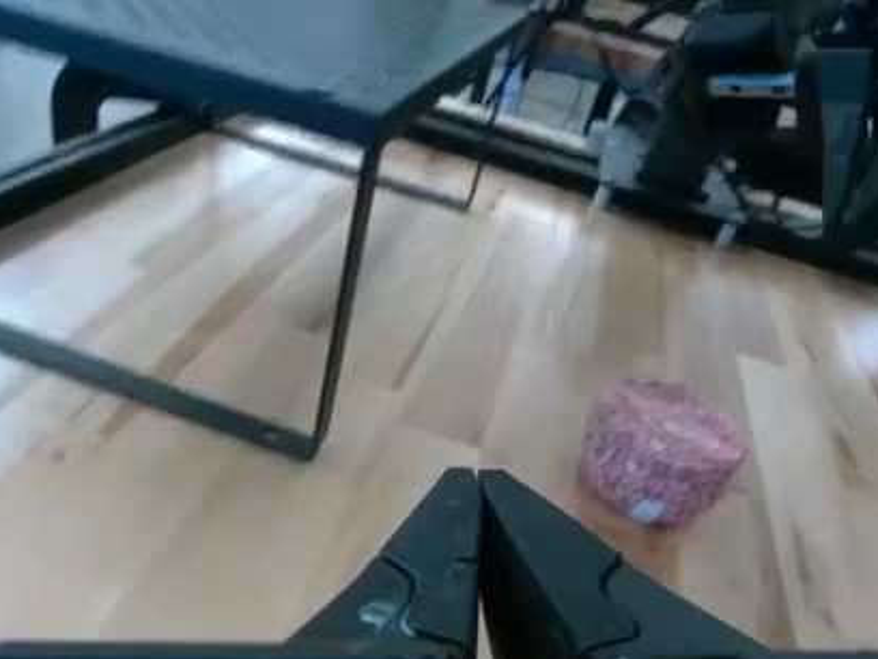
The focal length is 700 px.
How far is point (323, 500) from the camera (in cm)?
26.5
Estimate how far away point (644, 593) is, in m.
0.067
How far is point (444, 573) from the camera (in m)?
0.071
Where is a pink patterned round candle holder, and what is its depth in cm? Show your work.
Pixel: (663, 451)
Edge pixels: (592, 412), (721, 493)
Size in pixels = sqrt((721 - 592)^2 + (493 - 412)^2) = 152 px
True size: about 5.9 cm
Depth = focal length * true size / size in pixels = 700 * 5.9 / 152 = 27.2 cm
